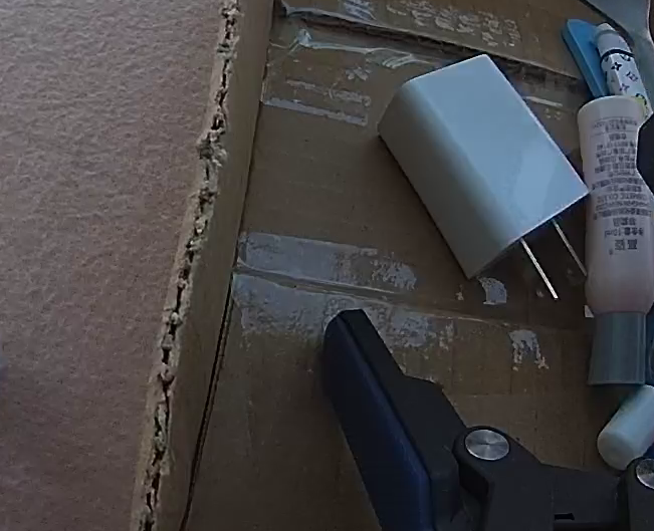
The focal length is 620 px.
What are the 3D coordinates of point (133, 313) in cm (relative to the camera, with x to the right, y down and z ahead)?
(-4.1, 1.1, 12.9)

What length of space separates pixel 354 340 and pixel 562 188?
0.067 metres

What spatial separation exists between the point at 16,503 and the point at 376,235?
10.0 centimetres

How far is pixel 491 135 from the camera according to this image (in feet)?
0.469

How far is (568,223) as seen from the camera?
6.34 inches

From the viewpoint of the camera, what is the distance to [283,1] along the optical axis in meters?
0.168

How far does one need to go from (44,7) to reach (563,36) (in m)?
0.174

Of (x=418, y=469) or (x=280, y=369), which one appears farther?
(x=280, y=369)

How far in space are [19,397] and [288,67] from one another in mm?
109

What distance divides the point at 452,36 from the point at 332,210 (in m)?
0.077

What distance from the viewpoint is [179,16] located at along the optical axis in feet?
0.538

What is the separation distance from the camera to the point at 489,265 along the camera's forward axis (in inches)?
5.63

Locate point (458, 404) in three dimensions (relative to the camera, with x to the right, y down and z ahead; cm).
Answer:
(3.1, 3.2, 13.8)

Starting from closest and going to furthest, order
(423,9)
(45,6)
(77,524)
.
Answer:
(77,524) < (45,6) < (423,9)

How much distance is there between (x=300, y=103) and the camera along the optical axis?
15.8 cm

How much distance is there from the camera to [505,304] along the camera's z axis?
5.96 inches

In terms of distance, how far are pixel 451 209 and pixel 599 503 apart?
0.264 ft

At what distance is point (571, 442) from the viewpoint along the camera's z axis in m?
0.142

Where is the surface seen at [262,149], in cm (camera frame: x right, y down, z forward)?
(-1.6, -2.9, 15.0)

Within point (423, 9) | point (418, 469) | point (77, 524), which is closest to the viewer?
point (418, 469)

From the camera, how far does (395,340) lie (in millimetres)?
140

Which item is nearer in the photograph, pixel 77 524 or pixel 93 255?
pixel 77 524

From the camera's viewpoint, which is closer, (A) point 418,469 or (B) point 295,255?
(A) point 418,469
